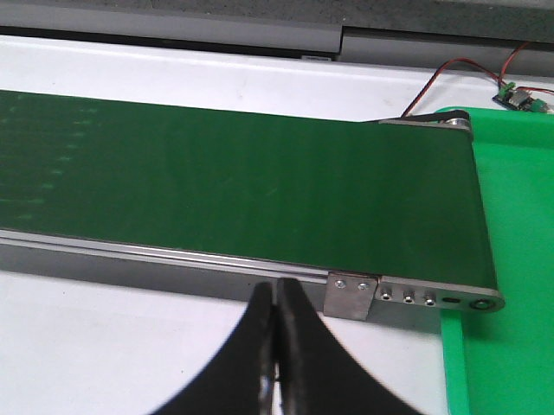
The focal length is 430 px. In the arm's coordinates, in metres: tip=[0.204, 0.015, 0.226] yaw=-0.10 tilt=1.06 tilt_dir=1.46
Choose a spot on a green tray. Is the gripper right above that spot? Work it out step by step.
Green tray: at (499, 354)
Where the gripper would land: below the image
Error right in the image ~ 0.156 m
Error up in the image ~ 0.062 m
Image right, in the arm's axes = (cos(yaw), sin(yaw)) = (cos(-0.10), sin(-0.10)) = (0.995, -0.100)
Image up, in the arm's axes = (-sin(yaw), cos(yaw)) = (0.100, 0.995)
Move = error right * image right + error up * image up = 0.156 * (0.995, -0.100) + 0.062 * (0.100, 0.995) = (0.161, 0.046) m
Goal = tip + move = (0.204, 0.015) + (0.161, 0.046) = (0.365, 0.061) m
Distance to move = sqrt(0.161**2 + 0.046**2) = 0.167 m
Lined up (within 0.02 m)? 0.167 >= 0.02, so no
